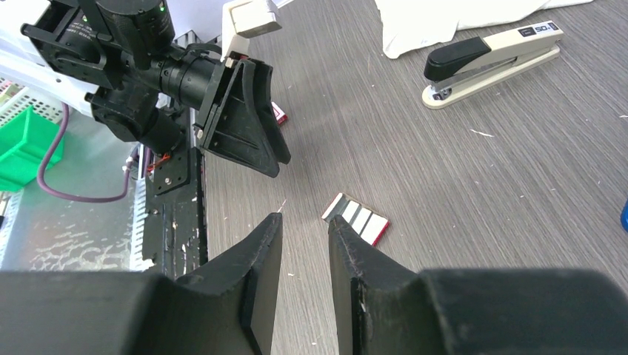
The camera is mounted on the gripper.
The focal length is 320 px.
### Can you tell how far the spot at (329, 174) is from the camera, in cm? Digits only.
41.5

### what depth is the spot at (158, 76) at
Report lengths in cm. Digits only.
33.4

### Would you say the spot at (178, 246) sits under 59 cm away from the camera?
yes

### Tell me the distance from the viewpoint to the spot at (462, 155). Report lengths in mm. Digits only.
356

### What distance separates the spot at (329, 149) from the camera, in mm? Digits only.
431

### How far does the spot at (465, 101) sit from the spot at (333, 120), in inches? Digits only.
6.6

